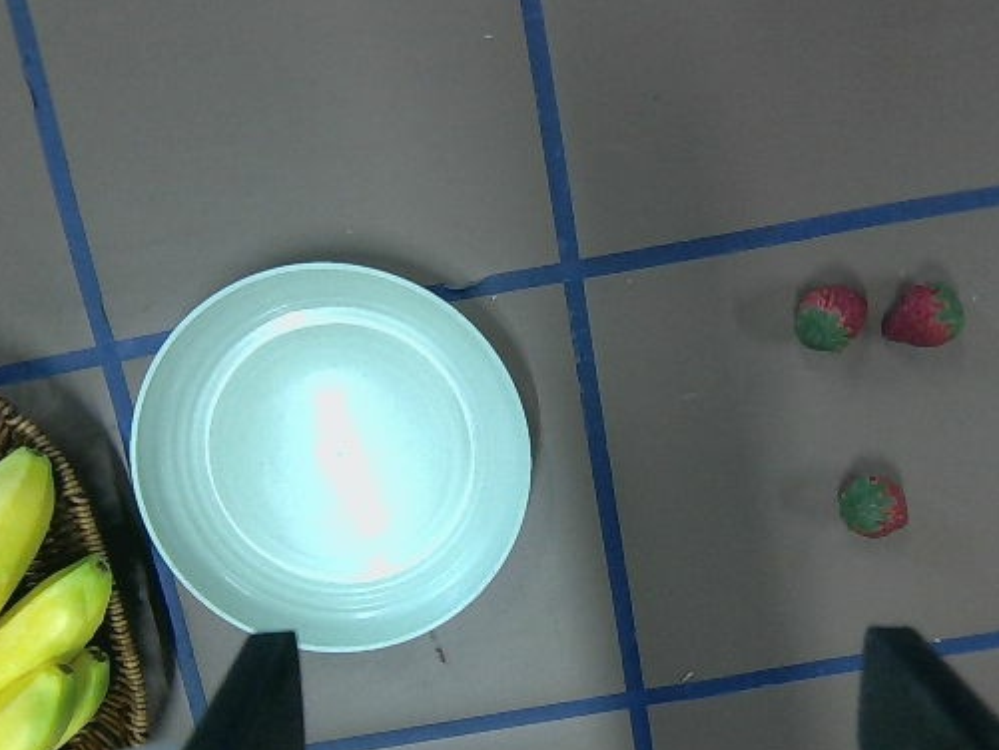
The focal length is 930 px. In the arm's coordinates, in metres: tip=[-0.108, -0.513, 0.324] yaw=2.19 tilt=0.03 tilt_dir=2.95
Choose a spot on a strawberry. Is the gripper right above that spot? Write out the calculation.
Strawberry: pixel (928, 316)
Going straight down, the gripper lands at: (535, 381)
Error right in the picture: about 0.185 m
Error up in the picture: about 0.031 m
Picture right, in the arm's axes = (cos(yaw), sin(yaw)) = (cos(2.19), sin(2.19)) = (-0.580, 0.814)
Picture up, in the arm's axes = (-sin(yaw), cos(yaw)) = (-0.814, -0.580)
Move = error right * picture right + error up * picture up = 0.185 * (-0.580, 0.814) + 0.031 * (-0.814, -0.580) = (-0.133, 0.133) m
Goal = tip + move = (-0.108, -0.513) + (-0.133, 0.133) = (-0.241, -0.380) m
Length of the move = sqrt((-0.133)^2 + 0.133^2) = 0.188 m
Lined up (within 0.02 m)? 0.188 >= 0.02, so no
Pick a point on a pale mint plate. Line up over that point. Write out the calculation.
Pale mint plate: pixel (330, 453)
Going straight down, the gripper lands at: (535, 381)
Error right in the picture: about -0.105 m
Error up in the picture: about -0.035 m
Picture right, in the arm's axes = (cos(yaw), sin(yaw)) = (cos(2.19), sin(2.19)) = (-0.580, 0.814)
Picture up, in the arm's axes = (-sin(yaw), cos(yaw)) = (-0.814, -0.580)
Move = error right * picture right + error up * picture up = -0.105 * (-0.580, 0.814) + (-0.035) * (-0.814, -0.580) = (0.089, -0.065) m
Goal = tip + move = (-0.108, -0.513) + (0.089, -0.065) = (-0.019, -0.578) m
Length of the move = sqrt(0.089^2 + (-0.065)^2) = 0.110 m
Already lined up (within 0.02 m)? 0.110 >= 0.02, so no
